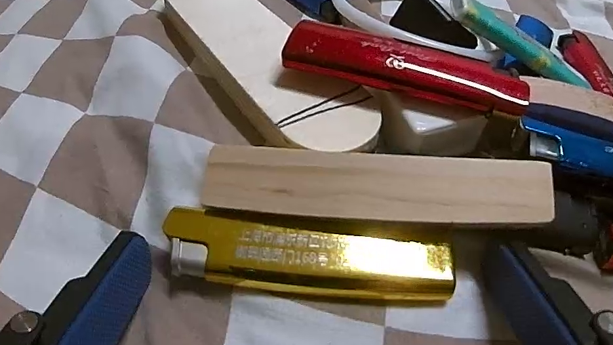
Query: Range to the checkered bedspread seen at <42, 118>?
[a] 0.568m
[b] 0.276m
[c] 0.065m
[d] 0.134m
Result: d
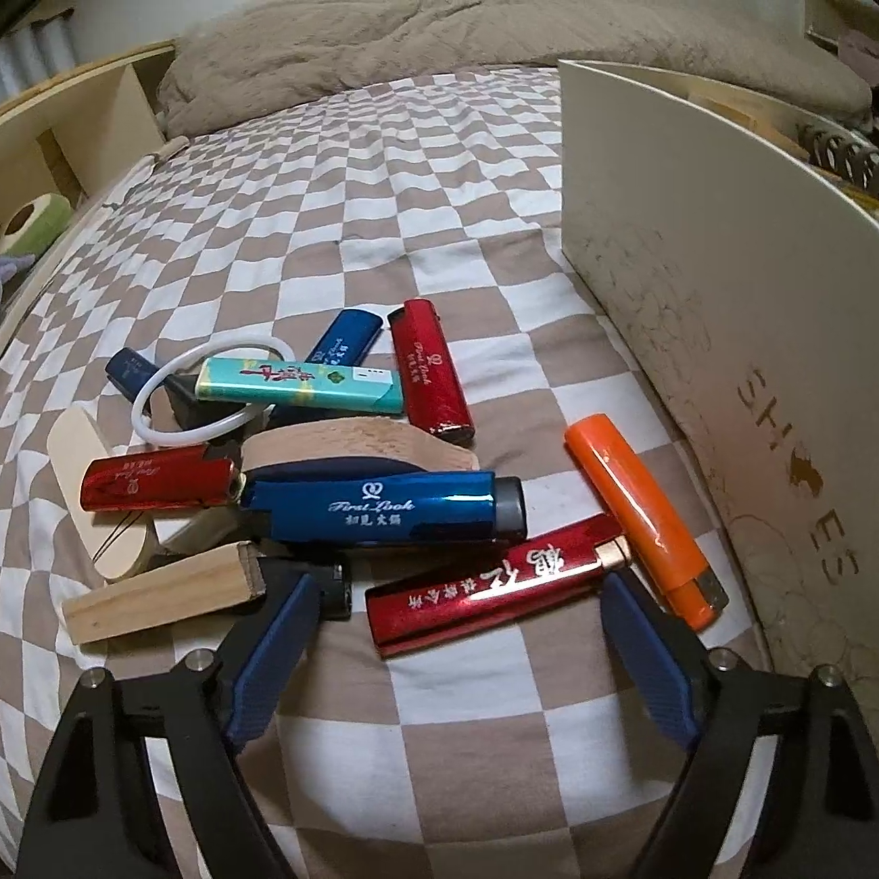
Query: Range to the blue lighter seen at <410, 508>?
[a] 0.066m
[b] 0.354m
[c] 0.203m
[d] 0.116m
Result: d
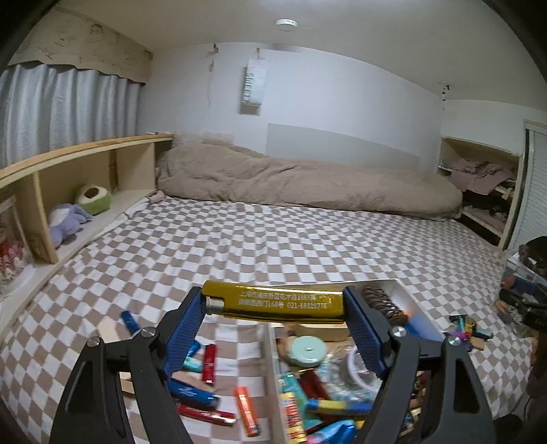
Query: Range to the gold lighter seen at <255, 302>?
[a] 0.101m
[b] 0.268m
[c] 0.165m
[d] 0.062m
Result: a
